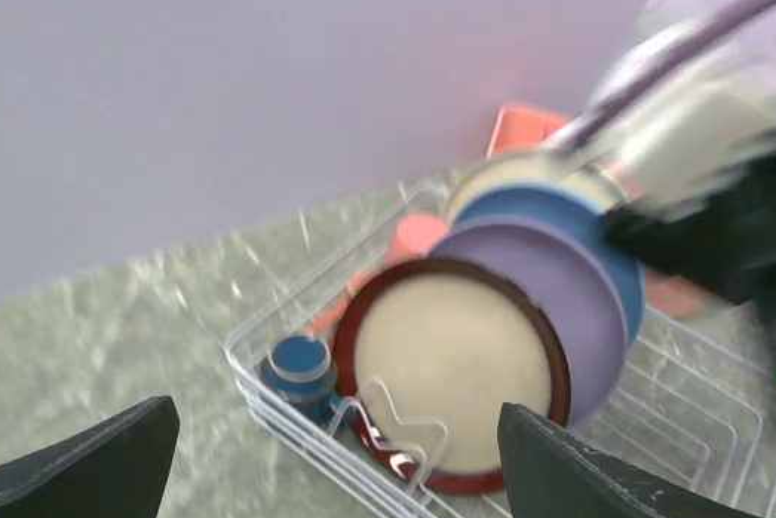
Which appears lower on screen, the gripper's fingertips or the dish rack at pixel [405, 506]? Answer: The dish rack at pixel [405, 506].
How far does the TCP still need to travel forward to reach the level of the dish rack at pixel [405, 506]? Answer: 13.4 centimeters.
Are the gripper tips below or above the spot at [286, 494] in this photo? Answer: Above.
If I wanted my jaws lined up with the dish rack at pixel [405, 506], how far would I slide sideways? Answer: Right 4.5 centimeters.
